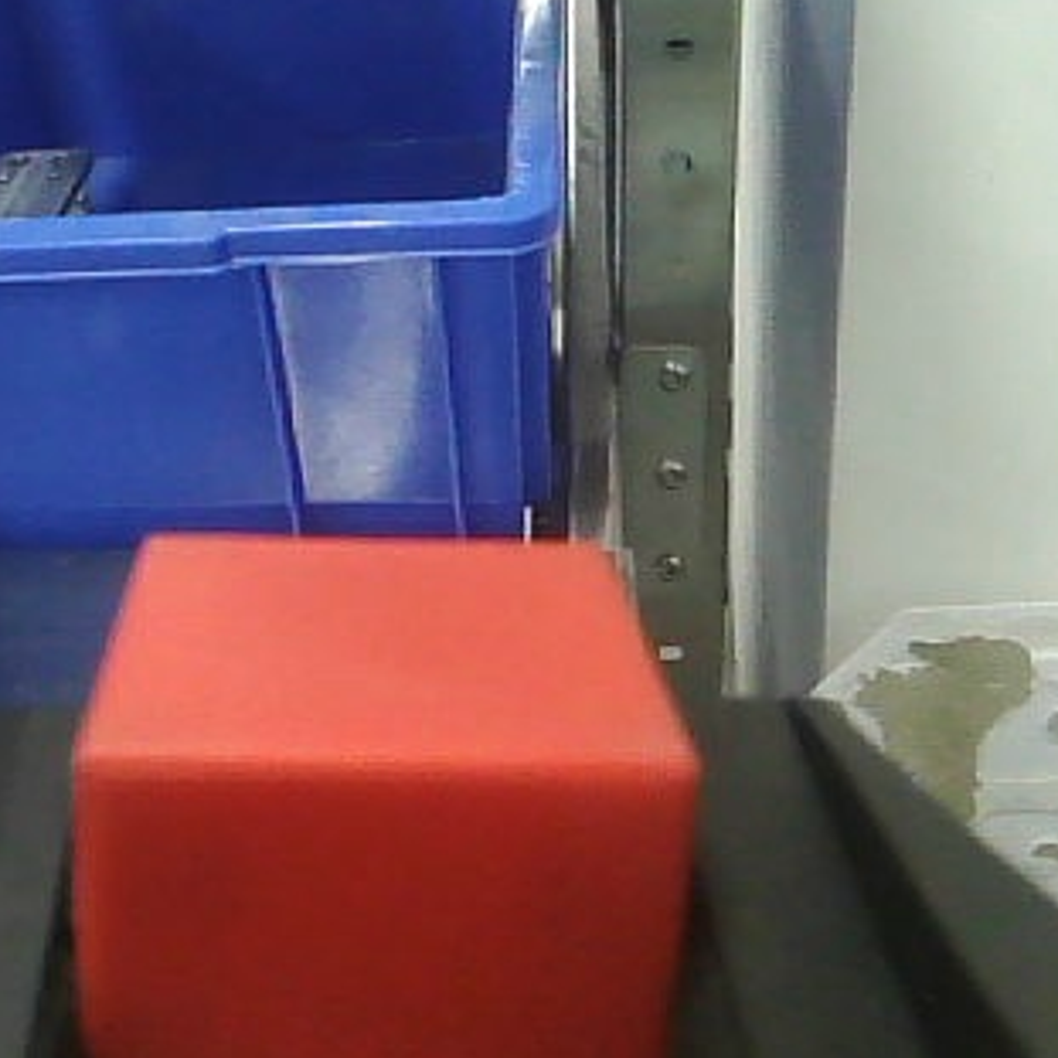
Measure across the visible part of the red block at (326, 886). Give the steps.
True size ~ 3.1 cm
Edge pixels: (76, 886), (685, 886)
Apparent size = 685 - 76 = 609 px
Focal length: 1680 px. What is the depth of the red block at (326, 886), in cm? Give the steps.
Depth = focal length * true size / apparent size = 1680 * 3.1 / 609 = 8.6 cm
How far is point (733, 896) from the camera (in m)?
0.089
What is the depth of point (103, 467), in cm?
65.1
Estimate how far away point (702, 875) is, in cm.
9.0
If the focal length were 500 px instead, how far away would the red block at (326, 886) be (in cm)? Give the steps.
Depth = focal length * true size / apparent size = 500 * 3.1 / 609 = 2.5 cm
